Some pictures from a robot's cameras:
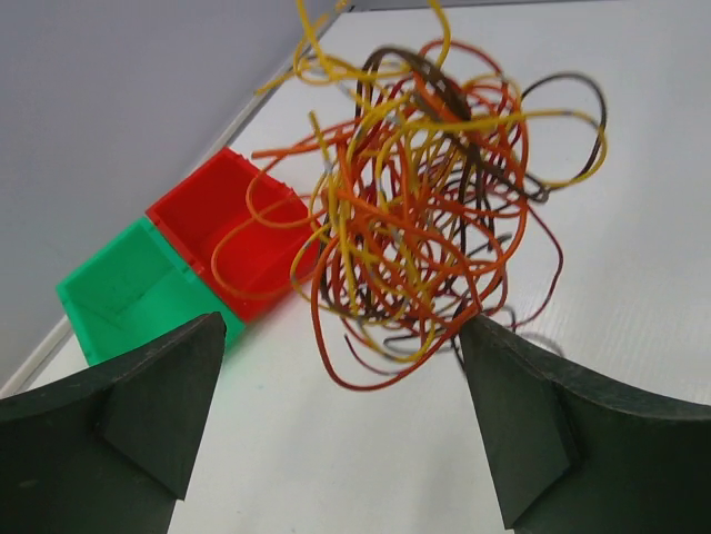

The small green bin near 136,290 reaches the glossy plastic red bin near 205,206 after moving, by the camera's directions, 8.1 cm to the right, 9.9 cm up and 0.4 cm forward.
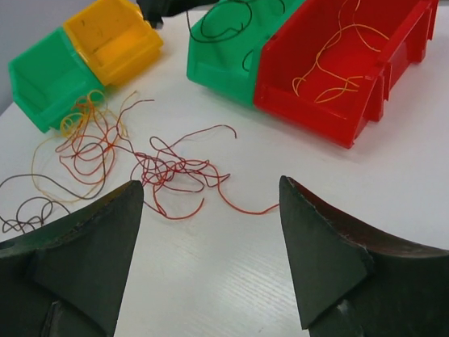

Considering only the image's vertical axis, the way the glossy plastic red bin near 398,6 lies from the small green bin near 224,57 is up.
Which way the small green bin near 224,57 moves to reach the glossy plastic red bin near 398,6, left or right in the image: right.
